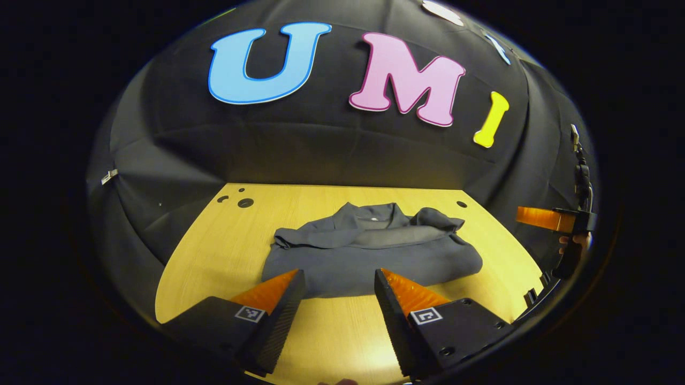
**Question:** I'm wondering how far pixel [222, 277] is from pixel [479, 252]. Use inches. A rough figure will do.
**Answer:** Roughly 27 inches

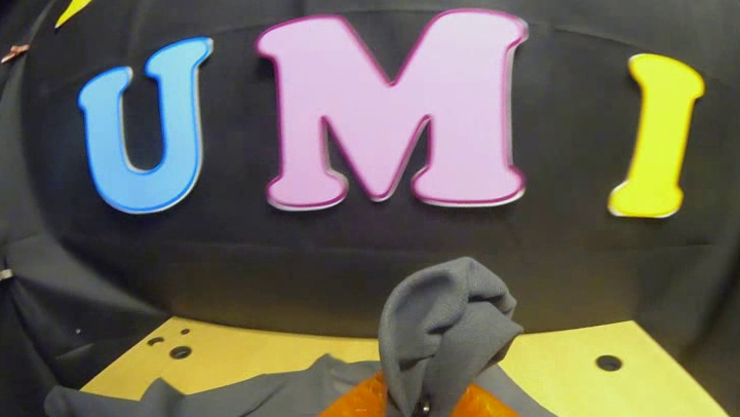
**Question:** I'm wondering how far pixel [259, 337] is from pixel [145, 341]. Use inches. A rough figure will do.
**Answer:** Roughly 12 inches

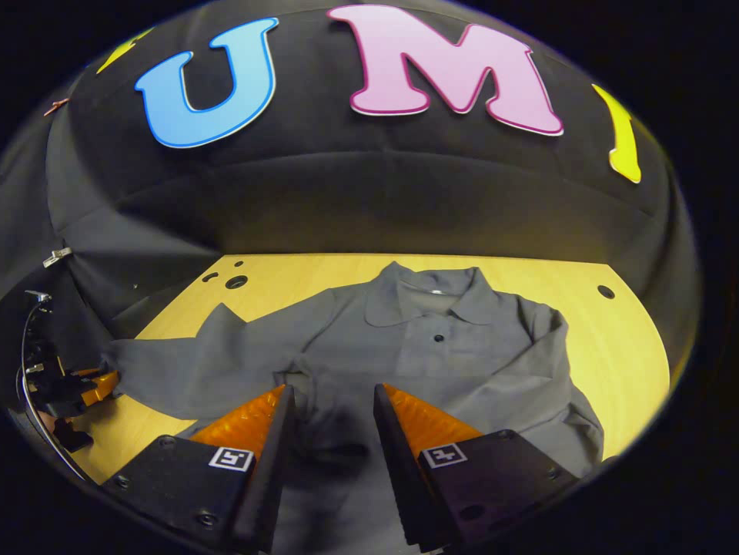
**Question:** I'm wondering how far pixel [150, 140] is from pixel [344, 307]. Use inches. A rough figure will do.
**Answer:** Roughly 21 inches

